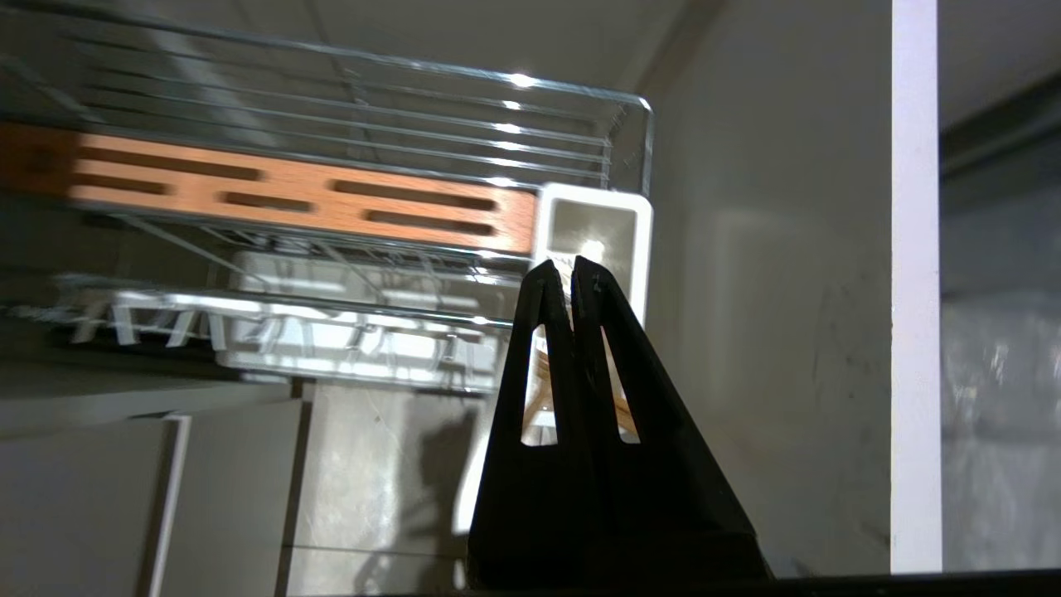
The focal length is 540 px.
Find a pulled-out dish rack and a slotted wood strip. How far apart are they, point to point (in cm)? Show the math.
Pulled-out dish rack: at (341, 168), depth ≈ 37.9 cm
Slotted wood strip: at (134, 172), depth ≈ 37.1 cm
Difference in the image plane ≈ 14.1 cm
Depth difference = 37.9 − 37.1 = 0.8 cm
Distance = √(difference in the image plane² + depth difference²) = √(14.1² + 0.8²) = 14.1 cm
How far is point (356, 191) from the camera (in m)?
0.378
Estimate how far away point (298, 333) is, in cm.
76.1
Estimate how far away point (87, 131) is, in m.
0.375
